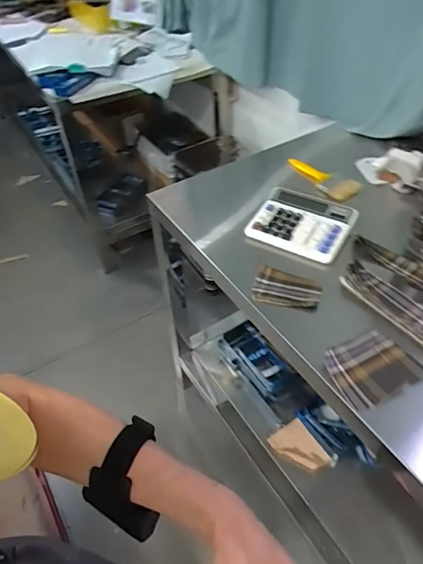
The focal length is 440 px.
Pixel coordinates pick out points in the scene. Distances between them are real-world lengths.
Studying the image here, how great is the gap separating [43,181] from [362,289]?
2427 millimetres

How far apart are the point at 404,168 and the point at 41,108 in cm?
214.3

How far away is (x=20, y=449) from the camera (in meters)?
0.250

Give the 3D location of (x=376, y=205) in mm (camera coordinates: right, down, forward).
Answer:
(411, -190, 1086)

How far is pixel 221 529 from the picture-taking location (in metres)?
0.320

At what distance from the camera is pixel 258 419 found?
1.378 m

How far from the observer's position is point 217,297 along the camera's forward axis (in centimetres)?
191.9

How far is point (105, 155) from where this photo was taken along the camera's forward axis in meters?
2.465

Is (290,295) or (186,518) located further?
(290,295)

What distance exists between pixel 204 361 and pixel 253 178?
2.021ft

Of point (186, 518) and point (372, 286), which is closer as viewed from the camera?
point (186, 518)

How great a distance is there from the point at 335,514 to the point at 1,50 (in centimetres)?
214.0

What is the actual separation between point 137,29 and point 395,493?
2.405 metres

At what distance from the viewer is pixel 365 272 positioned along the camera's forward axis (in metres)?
0.793

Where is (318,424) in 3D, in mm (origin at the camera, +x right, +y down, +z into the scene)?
(289, 384, 1178)

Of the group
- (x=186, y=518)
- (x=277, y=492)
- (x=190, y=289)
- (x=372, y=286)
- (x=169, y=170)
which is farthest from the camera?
(x=169, y=170)

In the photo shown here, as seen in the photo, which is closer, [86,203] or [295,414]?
[295,414]

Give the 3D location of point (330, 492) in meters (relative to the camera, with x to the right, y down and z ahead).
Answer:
(0.309, 0.545, 1.130)

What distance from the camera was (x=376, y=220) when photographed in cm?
111.7

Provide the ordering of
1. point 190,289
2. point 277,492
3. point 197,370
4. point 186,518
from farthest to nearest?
1. point 190,289
2. point 197,370
3. point 277,492
4. point 186,518

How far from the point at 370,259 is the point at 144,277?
128.5cm

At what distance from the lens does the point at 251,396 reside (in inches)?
54.10

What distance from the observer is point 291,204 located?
0.947 meters
